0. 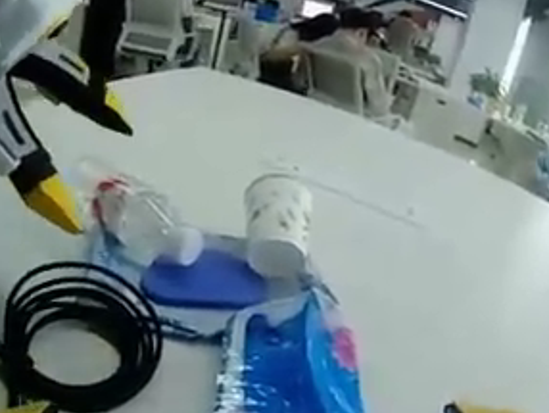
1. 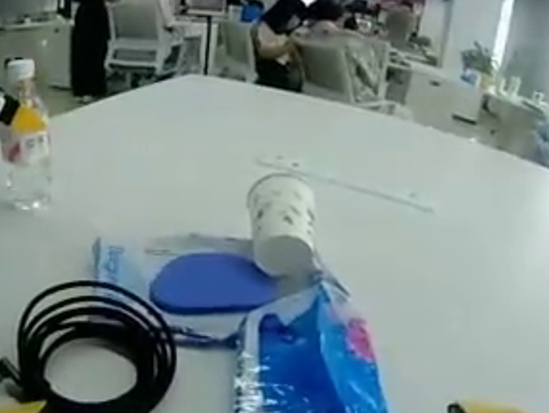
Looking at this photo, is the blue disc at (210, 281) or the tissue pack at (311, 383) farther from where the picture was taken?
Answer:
The blue disc
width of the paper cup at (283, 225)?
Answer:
0.058 m
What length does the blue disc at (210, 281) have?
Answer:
0.112 m
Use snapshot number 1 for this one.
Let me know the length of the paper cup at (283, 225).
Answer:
0.102 m
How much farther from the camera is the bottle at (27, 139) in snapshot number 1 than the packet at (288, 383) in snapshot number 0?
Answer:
0.130 m
